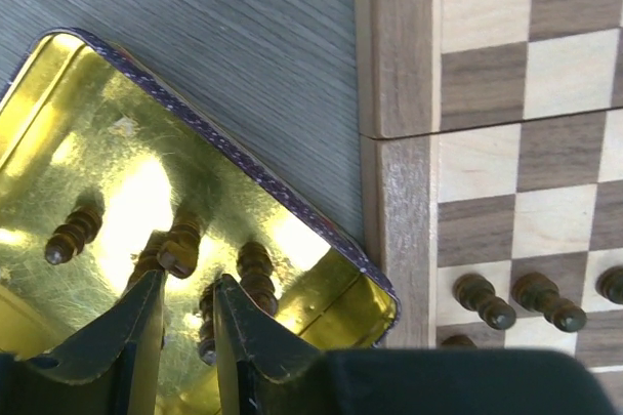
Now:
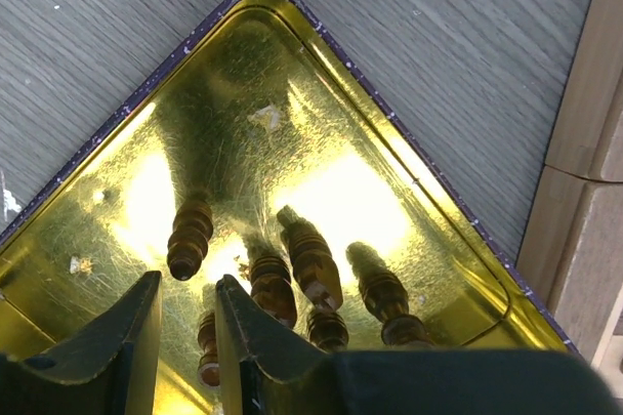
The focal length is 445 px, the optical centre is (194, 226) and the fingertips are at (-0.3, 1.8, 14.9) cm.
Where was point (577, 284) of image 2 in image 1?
[394, 230]
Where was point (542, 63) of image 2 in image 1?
[333, 52]
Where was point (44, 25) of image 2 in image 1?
out of view
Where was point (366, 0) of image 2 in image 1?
[182, 23]
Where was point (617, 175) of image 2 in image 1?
[393, 132]
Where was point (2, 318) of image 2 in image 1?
out of view
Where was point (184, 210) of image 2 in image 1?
[72, 213]
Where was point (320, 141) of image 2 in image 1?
[169, 141]
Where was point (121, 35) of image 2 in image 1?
out of view
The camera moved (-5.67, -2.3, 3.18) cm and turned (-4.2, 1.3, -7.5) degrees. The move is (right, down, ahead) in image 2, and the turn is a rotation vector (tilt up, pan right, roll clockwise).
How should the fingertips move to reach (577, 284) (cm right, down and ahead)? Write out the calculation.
Match in image 1: (394, 230)
Lens distortion: small
With the camera's turn undone = (394, 230) rotated by (4.2, -1.3, 7.5) degrees = (382, 223)
Shift in x = 382 - 577 = -195 px
Pixels from centre = 382 - 194 = 188 px
Depth = (focal length * move right - pixels from centre * move ahead) / shift = (445 * (-5.67) - 188 * 3.18) / (-195) = (-2523.15 - 597.84) / (-195) = -3120.99 / (-195) = 16.0 cm
Right of the camera ≈ 14.0 cm
Down from the camera ≈ 2.1 cm
From the fingertips = (right, down, depth) - fingertips = (14.0, 2.1, 16.0) - (-0.3, 1.8, 14.9) = (14.3, 0.3, 1.1) cm
Between the fingers? no
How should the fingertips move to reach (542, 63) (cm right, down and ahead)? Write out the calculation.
Match in image 1: (333, 52)
Lens distortion: small
With the camera's turn undone = (333, 52) rotated by (4.2, -1.3, 7.5) degrees = (350, 35)
Shift in x = 350 - 542 = -192 px
Pixels from centre = 350 - 194 = 156 px
Depth = (focal length * move right - pixels from centre * move ahead) / shift = (445 * (-5.67) - 156 * 3.18) / (-192) = (-2523.15 - 496.08) / (-192) = -3019.23 / (-192) = 15.7 cm
Right of the camera ≈ 12.5 cm
Down from the camera ≈ -5.9 cm
From the fingertips = (right, down, depth) - fingertips = (12.5, -5.9, 15.7) - (-0.3, 1.8, 14.9) = (12.8, -7.7, 0.8) cm
Between the fingers? no
